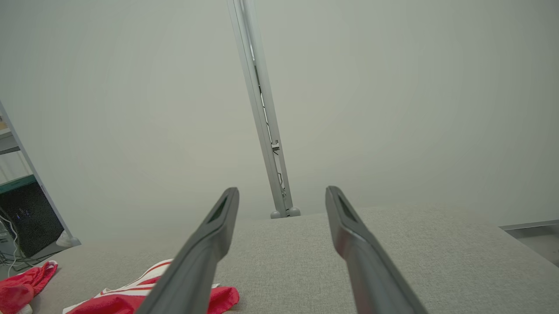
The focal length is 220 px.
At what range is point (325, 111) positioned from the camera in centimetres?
66.5

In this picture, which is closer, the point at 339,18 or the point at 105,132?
the point at 339,18

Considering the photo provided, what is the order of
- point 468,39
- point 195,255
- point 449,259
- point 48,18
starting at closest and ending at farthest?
1. point 195,255
2. point 449,259
3. point 468,39
4. point 48,18

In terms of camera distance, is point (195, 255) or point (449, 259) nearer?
point (195, 255)

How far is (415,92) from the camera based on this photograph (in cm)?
61.2

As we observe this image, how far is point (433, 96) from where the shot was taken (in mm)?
608

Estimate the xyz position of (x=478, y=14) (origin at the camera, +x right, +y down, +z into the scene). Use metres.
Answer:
(0.527, -0.422, 0.529)

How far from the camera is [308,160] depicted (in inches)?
28.37

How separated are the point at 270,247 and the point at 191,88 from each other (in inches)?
22.20

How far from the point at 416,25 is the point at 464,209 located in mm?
497

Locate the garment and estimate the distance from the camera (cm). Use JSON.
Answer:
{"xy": [126, 301], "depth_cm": 23.8}

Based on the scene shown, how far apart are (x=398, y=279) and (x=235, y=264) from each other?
32.8 centimetres

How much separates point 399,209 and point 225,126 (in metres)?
0.552

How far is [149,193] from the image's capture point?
814mm

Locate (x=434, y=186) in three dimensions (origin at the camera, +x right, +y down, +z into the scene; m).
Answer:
(0.507, 0.041, 0.689)

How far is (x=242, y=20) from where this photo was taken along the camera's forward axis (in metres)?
0.609

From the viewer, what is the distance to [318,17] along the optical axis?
588 millimetres

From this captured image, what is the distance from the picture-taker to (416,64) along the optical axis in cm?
59.0
